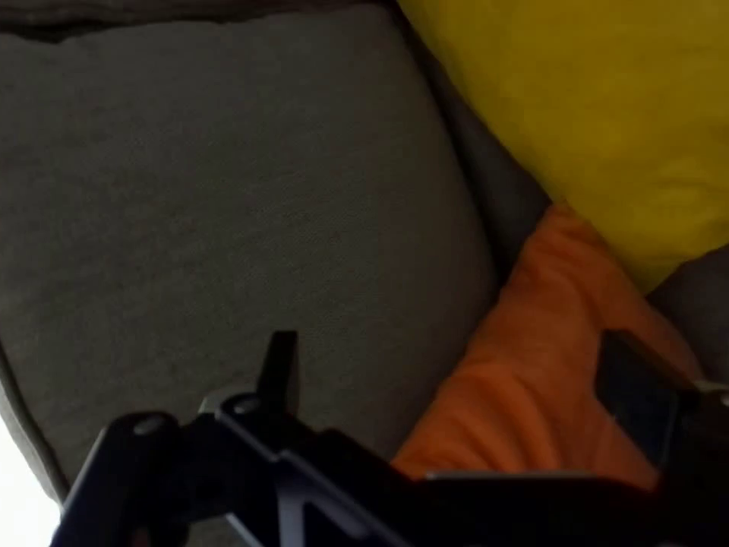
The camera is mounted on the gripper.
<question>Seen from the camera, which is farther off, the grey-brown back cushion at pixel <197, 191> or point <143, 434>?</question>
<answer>The grey-brown back cushion at pixel <197, 191></answer>
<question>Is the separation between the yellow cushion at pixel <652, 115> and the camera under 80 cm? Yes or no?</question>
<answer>Yes</answer>
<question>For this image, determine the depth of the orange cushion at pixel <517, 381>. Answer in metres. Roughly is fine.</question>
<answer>0.41 m</answer>
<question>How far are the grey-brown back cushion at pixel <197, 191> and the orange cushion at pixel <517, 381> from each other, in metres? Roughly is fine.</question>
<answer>0.27 m</answer>
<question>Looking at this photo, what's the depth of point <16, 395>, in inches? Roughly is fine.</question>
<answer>14 in</answer>
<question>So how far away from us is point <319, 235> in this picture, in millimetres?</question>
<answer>450 mm</answer>
